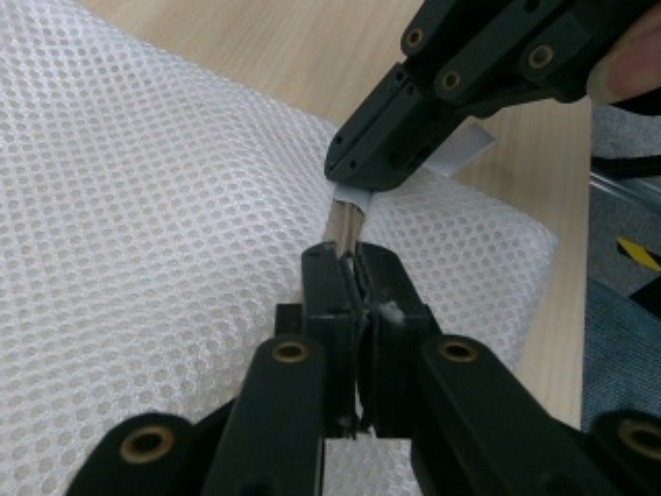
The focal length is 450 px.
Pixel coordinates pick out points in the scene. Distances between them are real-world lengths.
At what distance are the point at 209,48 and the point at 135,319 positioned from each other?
0.12 metres

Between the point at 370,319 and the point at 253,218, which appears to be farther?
the point at 253,218

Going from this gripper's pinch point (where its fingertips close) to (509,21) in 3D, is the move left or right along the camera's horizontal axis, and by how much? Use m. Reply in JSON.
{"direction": "right", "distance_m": 0.040}

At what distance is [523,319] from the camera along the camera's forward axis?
0.15m

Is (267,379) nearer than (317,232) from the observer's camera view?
Yes

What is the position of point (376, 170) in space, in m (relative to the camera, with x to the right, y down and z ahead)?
(0.015, -0.025, 0.146)

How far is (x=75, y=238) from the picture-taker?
127mm

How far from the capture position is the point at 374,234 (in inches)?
5.93

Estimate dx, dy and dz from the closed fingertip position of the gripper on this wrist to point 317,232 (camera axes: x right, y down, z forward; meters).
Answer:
(-0.009, -0.013, 0.033)

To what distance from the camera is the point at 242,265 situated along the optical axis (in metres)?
0.14

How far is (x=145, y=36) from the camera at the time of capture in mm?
171

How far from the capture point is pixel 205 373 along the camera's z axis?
121mm

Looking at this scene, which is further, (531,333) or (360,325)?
(531,333)

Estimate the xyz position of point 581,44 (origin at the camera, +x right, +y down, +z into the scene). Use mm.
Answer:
(58, -47, 106)

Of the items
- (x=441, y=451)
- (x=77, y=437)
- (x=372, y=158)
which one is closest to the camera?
(x=441, y=451)

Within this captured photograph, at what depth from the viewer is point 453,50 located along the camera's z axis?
0.431 ft

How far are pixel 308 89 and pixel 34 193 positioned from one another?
0.11 m

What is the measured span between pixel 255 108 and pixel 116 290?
81mm

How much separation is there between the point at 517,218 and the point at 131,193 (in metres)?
0.13

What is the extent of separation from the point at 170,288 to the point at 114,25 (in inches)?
4.11

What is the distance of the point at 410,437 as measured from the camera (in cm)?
7.8

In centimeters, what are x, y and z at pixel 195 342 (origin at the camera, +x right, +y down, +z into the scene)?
(-3.8, 2.6, 12.3)

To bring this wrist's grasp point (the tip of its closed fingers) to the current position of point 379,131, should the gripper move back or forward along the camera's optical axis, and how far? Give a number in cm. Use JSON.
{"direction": "forward", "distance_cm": 2.5}

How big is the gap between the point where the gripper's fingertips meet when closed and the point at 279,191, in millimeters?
50

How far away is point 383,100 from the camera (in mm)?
138

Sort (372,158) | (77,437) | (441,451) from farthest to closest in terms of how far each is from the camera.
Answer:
1. (372,158)
2. (77,437)
3. (441,451)

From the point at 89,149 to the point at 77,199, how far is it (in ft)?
0.06
